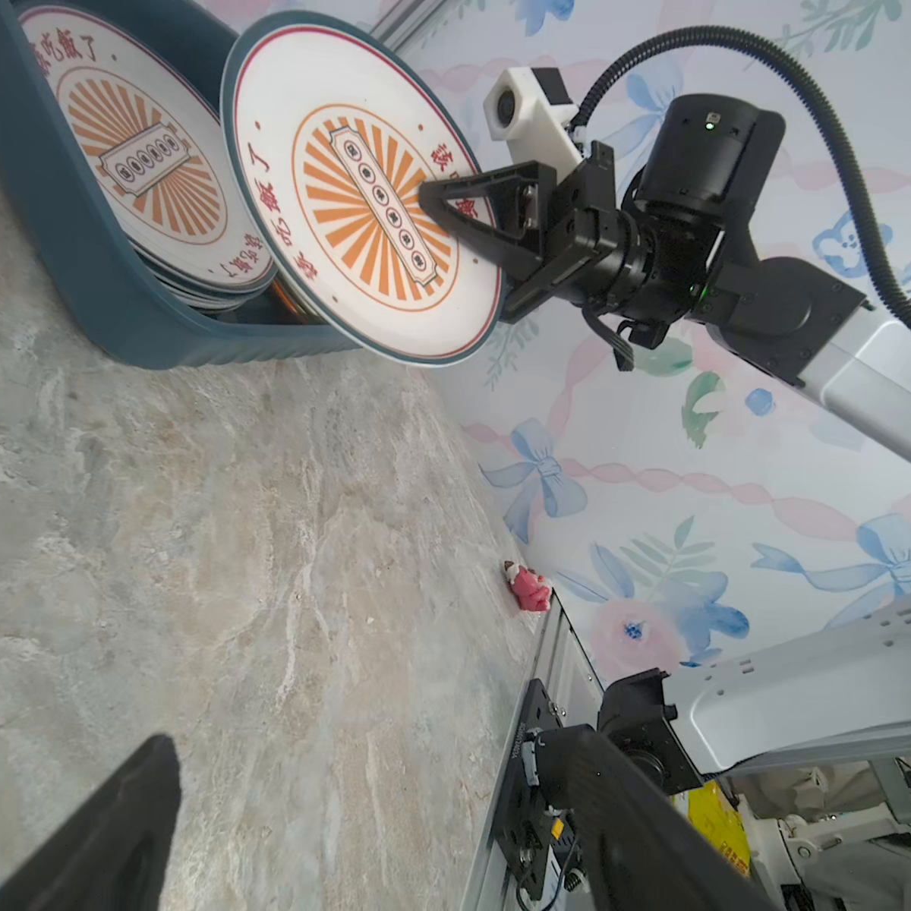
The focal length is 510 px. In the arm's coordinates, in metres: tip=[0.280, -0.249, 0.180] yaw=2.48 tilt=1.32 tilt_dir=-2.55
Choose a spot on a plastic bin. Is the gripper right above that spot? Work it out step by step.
Plastic bin: pixel (36, 197)
Where the gripper would land: (10, 836)
Error right in the image ≈ -0.104 m (as if seen from straight overhead; perspective puts the point's pixel right of the landing spot)
Error up in the image ≈ 0.231 m
Image right, in the arm's axes = (cos(yaw), sin(yaw)) = (cos(2.48), sin(2.48)) = (-0.789, 0.614)
Image up, in the arm's axes = (-sin(yaw), cos(yaw)) = (-0.614, -0.789)
Move = error right × image right + error up × image up = -0.104 × (-0.789, 0.614) + 0.231 × (-0.614, -0.789) = (-0.060, -0.246) m
Target = tip + move = (0.280, -0.249) + (-0.060, -0.246) = (0.220, -0.495) m
Distance to move = √((-0.060)² + (-0.246)²) = 0.253 m
Lined up (within 0.02 m)? 0.253 ≥ 0.02, so no
